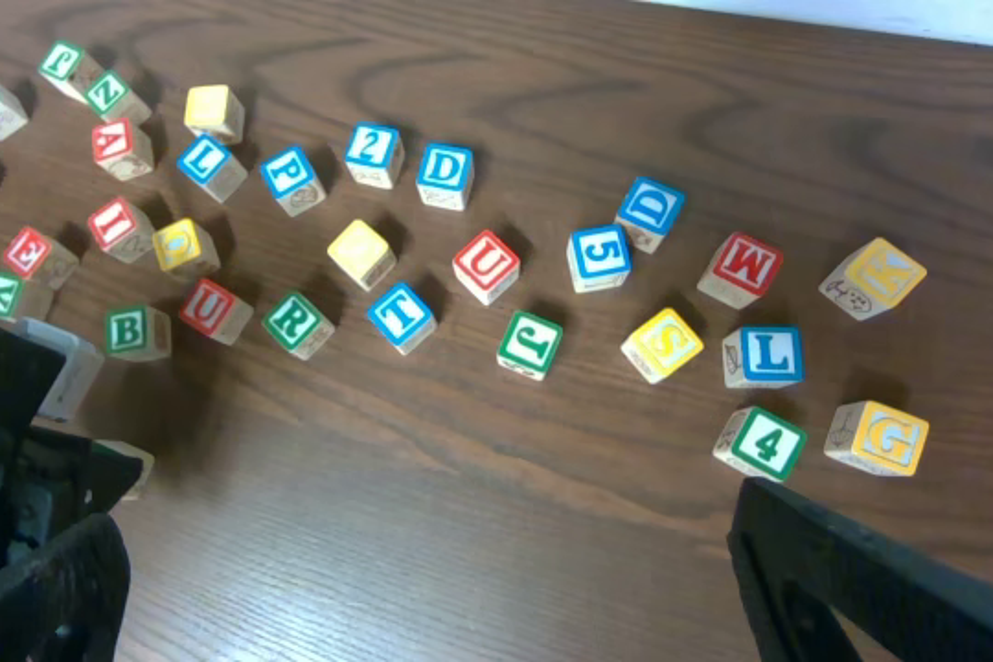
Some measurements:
Find the left/right offset of the yellow-faced cube at (662, 342) relative to the tips of the gripper. Spell it out.
Answer: six inches right
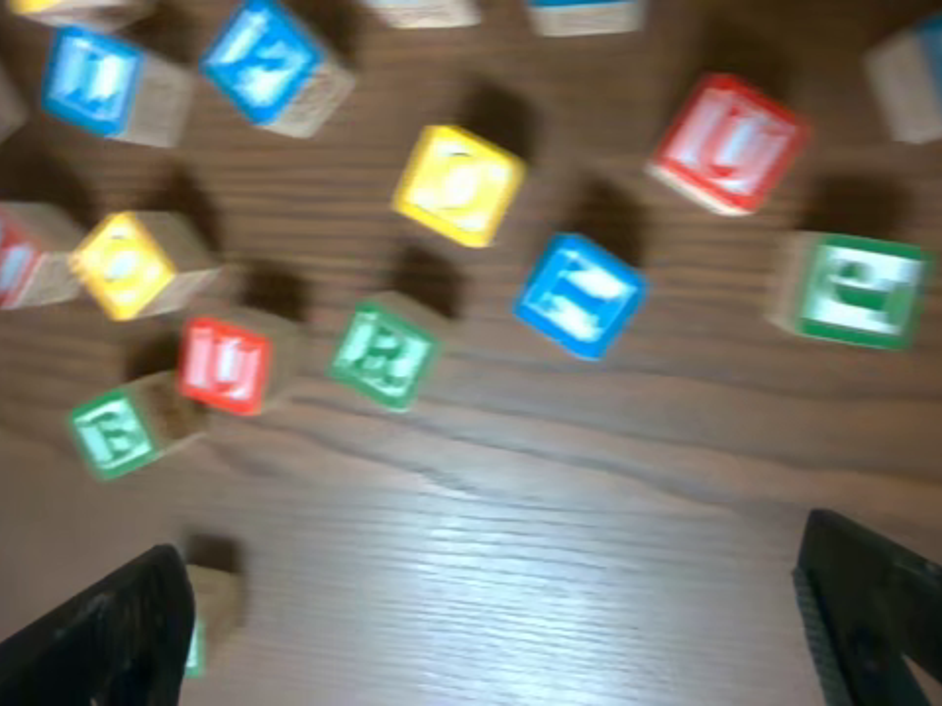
Find the left/right offset of the red-framed cube at (20, 242) relative to the tips of the gripper. Spell it out.
Answer: seven inches left
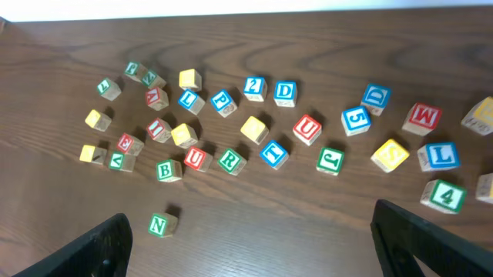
Find the left/right offset of the yellow-faced cube at (390, 154) relative to the tips of the gripper. Spell it out.
Answer: seven inches right
